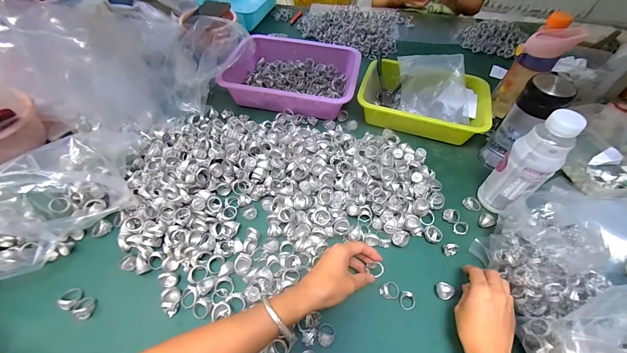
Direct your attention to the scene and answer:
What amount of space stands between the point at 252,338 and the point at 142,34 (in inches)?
26.51

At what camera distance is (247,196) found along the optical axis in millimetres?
505

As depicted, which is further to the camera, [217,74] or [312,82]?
[312,82]

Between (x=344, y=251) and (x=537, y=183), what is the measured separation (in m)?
0.325

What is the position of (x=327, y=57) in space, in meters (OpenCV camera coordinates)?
(0.036, -0.309, 0.736)

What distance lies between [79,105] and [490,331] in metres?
0.761

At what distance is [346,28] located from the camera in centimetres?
84.8

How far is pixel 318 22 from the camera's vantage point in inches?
34.30

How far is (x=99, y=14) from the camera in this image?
0.635 meters

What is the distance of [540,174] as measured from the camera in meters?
0.418

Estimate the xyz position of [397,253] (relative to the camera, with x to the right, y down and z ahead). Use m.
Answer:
(0.135, 0.124, 0.452)

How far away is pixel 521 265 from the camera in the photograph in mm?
394

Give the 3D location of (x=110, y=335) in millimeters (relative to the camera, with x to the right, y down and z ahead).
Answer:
(-301, 235, 419)

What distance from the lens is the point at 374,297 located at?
0.409m

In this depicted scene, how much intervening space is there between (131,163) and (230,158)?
0.197 metres

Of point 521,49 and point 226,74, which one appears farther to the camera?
point 226,74

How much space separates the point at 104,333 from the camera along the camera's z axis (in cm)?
41.8

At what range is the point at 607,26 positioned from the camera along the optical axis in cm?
168.2

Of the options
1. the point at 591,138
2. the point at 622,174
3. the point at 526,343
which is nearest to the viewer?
the point at 526,343

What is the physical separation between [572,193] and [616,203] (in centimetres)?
6.0

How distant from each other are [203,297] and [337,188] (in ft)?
0.867

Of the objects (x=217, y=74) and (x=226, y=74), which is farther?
(x=226, y=74)

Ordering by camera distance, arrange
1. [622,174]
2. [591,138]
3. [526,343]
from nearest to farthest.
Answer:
[526,343] < [622,174] < [591,138]
